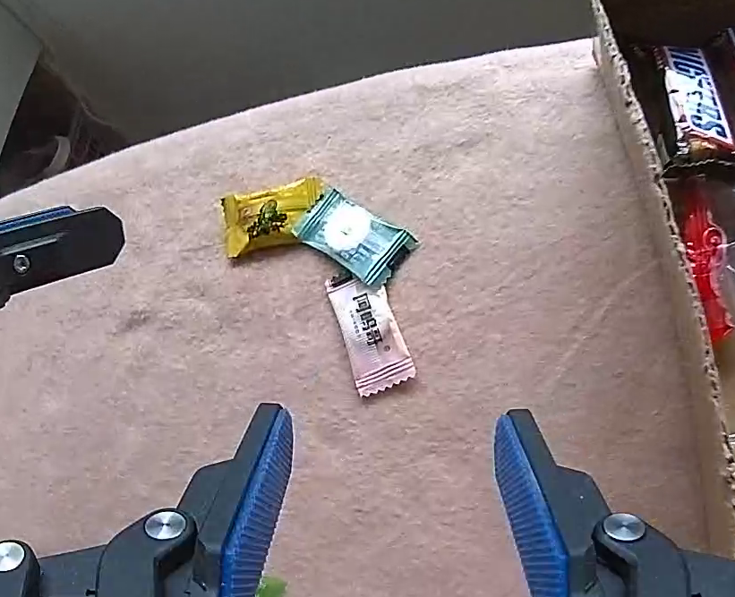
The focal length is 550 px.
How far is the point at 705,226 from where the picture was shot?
158 millimetres

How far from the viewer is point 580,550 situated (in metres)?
0.073

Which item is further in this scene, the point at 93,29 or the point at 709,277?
the point at 93,29

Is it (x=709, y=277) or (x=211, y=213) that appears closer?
(x=709, y=277)

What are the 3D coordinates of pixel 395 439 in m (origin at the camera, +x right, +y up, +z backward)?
(0.009, -0.049, -0.189)

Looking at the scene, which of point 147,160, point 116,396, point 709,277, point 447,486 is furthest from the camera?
point 147,160

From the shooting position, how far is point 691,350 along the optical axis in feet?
0.432

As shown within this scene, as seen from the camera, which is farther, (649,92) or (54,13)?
(54,13)

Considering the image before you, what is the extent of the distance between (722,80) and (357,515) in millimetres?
210

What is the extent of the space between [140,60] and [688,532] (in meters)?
0.861

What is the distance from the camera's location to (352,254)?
0.211 m

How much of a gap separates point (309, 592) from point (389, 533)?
0.127 feet

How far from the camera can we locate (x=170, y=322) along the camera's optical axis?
237 millimetres

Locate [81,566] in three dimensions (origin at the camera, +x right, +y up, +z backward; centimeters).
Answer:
(-4.6, -4.3, -7.2)

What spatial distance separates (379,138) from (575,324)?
4.52 inches

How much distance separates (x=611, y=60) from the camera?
0.144 meters

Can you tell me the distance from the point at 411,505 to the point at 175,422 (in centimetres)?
10.6

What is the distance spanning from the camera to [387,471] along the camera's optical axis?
18.6 centimetres

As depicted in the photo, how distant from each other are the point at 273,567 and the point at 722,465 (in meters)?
0.155

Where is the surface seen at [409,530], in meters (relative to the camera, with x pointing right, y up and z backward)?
(0.014, -0.079, -0.176)

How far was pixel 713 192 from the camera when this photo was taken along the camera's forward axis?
15.7 cm

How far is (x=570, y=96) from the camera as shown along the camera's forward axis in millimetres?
208

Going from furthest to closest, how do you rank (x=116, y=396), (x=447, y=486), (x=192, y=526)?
(x=116, y=396), (x=447, y=486), (x=192, y=526)
